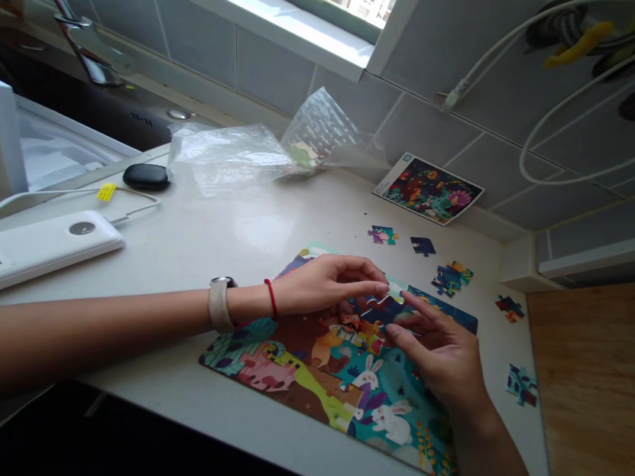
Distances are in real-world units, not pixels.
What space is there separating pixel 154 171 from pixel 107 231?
0.458ft

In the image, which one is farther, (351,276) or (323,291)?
(351,276)

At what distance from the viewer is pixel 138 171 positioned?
0.360 meters

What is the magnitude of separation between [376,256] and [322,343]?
0.609 ft

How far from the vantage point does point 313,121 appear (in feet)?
1.061

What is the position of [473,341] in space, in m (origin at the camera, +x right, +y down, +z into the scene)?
(0.162, 0.141, 0.238)

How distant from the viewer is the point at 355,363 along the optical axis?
0.292 metres

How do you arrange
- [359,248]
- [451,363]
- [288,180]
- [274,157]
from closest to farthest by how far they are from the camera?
1. [451,363]
2. [274,157]
3. [359,248]
4. [288,180]

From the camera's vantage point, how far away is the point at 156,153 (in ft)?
1.323

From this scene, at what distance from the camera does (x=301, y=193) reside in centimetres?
44.1

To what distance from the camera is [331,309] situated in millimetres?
325

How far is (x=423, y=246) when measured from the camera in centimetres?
43.2

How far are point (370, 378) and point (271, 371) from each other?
0.115m

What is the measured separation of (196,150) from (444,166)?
0.410 m

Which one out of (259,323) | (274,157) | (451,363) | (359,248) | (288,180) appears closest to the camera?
(451,363)

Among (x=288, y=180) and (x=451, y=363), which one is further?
(x=288, y=180)

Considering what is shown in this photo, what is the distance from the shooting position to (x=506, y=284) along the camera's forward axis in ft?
1.391

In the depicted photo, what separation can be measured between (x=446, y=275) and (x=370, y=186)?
0.917ft

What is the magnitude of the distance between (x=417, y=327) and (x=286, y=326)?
16.0cm

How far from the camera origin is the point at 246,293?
0.783ft

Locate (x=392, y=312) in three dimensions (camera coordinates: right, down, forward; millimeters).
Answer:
(83, 109, 262)

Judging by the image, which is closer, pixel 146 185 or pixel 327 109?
pixel 327 109

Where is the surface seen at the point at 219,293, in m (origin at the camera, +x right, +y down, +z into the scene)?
(-0.089, 0.067, 0.233)
